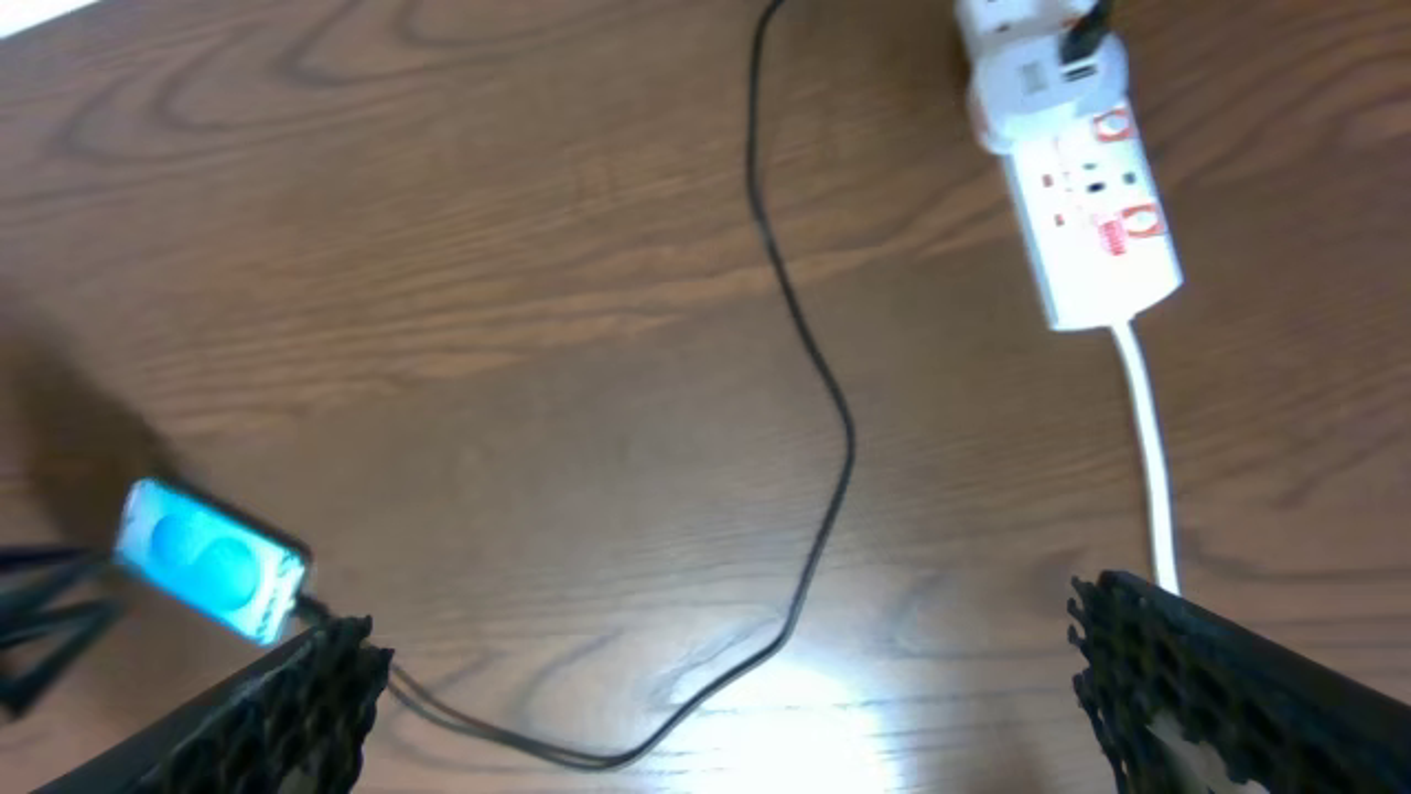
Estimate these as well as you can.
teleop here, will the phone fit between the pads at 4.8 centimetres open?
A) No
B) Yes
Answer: A
